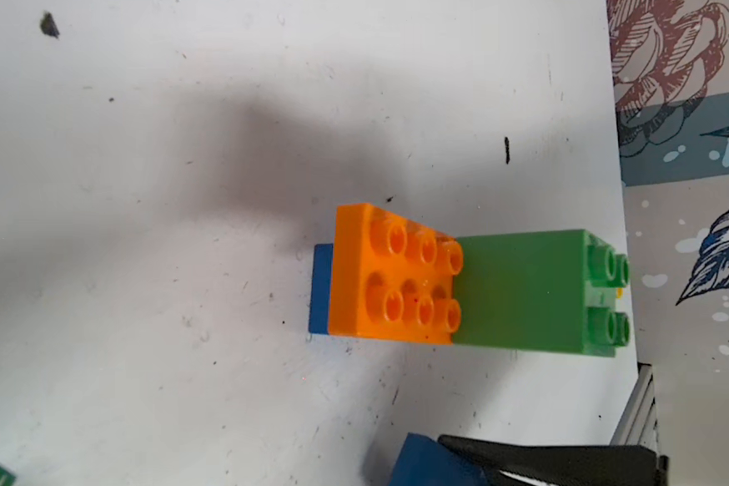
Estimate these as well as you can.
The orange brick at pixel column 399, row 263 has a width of 3 cm.
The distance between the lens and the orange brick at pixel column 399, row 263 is 15 cm.
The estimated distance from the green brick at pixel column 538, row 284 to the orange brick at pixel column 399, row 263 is 4 cm.
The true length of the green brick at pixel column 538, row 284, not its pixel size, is 5 cm.
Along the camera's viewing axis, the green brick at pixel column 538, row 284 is 16 cm out.
